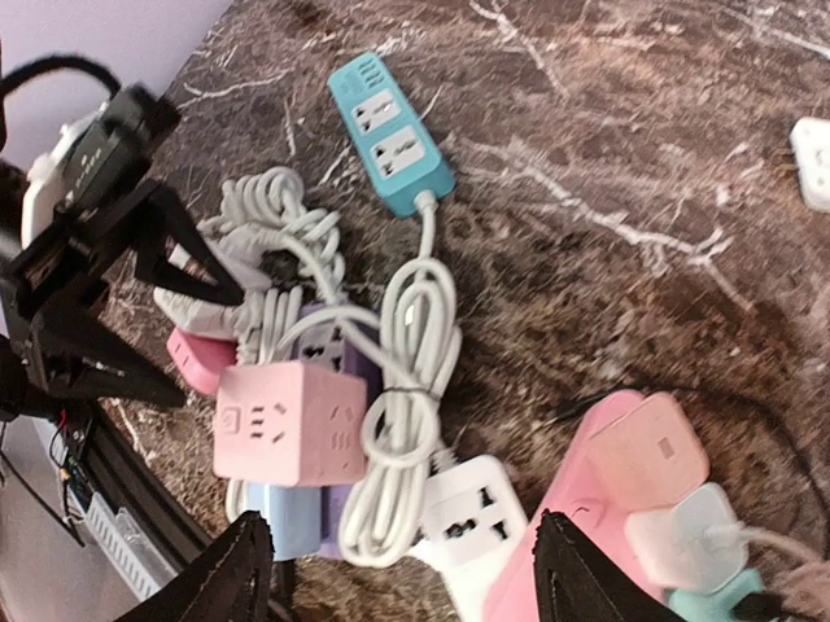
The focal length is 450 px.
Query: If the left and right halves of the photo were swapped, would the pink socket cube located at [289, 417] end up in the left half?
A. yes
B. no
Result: B
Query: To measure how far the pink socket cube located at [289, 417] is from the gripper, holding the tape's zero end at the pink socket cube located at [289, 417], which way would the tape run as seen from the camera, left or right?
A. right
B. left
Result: A
